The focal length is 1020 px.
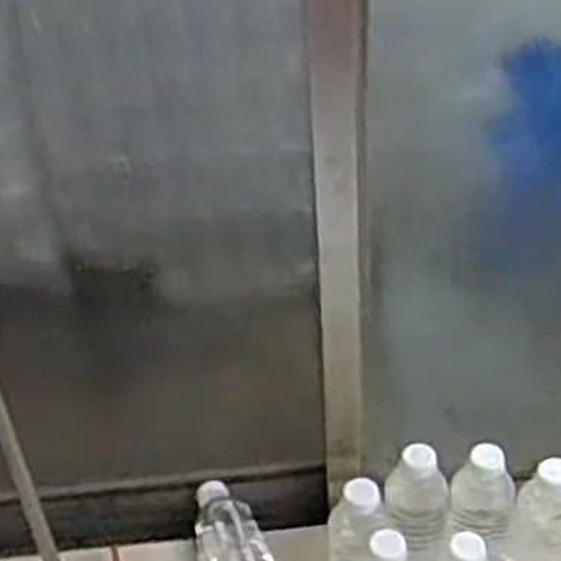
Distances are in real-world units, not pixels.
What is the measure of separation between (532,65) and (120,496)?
1600 mm

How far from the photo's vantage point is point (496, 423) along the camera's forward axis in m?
1.002

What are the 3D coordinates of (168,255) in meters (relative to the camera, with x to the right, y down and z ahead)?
(-0.251, -0.054, 2.359)

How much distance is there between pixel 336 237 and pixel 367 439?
23.3 cm

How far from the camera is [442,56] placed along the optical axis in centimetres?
227.6

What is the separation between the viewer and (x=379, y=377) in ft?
2.964

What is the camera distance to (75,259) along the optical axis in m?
2.329

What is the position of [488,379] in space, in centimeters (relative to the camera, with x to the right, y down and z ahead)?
(20.7, 9.8, 99.3)

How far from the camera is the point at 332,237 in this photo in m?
0.775

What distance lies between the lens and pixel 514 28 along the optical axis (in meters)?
2.231

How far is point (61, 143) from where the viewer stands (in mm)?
2282

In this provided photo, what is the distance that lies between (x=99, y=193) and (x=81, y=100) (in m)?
0.200

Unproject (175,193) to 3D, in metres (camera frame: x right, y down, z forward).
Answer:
(-0.230, -0.191, 2.329)

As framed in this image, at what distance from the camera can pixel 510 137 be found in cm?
231.3

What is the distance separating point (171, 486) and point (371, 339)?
0.265 metres

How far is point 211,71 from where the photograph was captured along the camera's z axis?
7.365 ft
